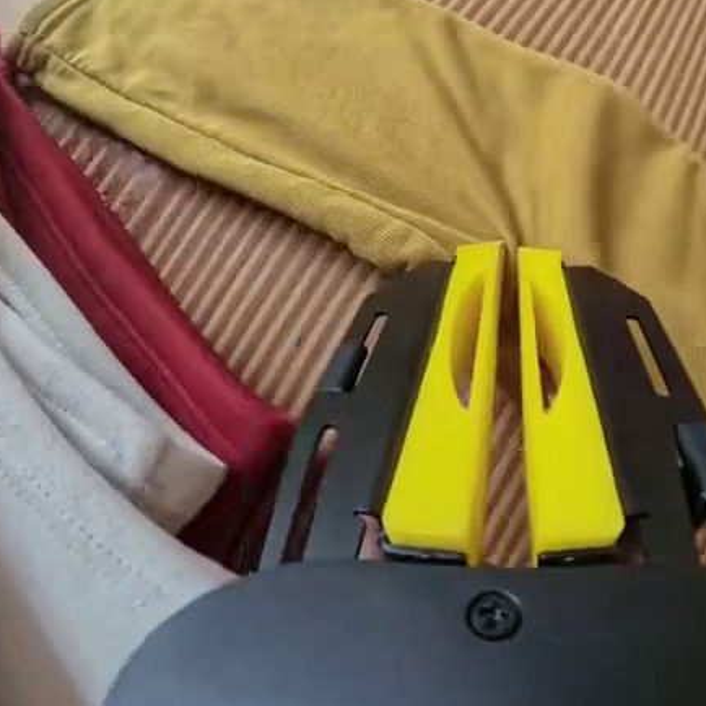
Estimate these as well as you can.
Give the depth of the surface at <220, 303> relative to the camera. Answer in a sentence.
It's about 8.4 inches away.
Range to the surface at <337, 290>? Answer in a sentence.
I'd say 8.3 inches.
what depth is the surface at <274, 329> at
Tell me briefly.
Roughly 8.3 inches.
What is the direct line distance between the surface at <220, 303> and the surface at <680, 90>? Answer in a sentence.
They're about 11.2 inches apart.
